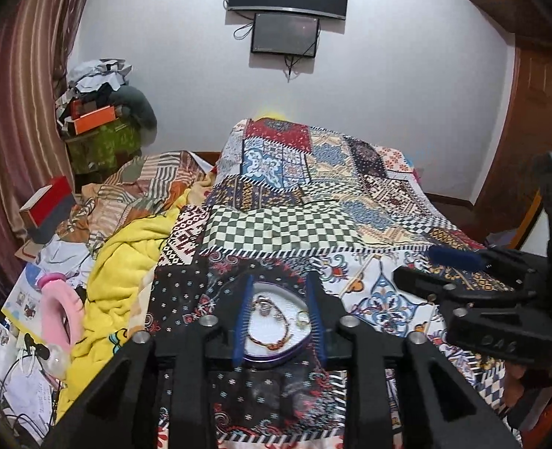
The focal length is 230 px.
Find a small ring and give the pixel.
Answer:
(302, 316)

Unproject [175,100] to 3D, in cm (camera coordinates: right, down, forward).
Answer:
(-71.3, -86.7, 132.0)

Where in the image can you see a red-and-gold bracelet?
(270, 340)

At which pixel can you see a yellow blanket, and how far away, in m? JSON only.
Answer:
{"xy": [120, 279], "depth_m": 0.329}

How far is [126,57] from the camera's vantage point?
104.2cm

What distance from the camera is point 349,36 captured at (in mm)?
1039

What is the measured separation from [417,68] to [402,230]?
151.6 centimetres

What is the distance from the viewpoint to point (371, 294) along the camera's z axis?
0.982ft

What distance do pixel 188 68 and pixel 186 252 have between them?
4.758 ft

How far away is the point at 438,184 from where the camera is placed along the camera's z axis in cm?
169.7

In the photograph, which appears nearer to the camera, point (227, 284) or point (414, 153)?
point (227, 284)

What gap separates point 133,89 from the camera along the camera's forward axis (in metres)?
1.085

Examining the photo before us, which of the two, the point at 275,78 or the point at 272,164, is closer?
the point at 272,164

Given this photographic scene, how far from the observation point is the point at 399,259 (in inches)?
13.13

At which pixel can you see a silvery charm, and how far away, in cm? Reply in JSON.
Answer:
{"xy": [263, 307], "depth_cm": 25.4}

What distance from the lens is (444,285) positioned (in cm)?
10.4

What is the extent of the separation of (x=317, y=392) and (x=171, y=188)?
876 mm

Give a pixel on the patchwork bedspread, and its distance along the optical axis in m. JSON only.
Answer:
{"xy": [280, 227], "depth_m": 0.390}

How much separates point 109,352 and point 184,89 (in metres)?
1.571

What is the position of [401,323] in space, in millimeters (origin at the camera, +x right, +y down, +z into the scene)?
(176, 141, 263)

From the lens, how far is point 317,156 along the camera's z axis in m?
0.755

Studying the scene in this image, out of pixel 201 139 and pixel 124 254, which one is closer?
pixel 124 254
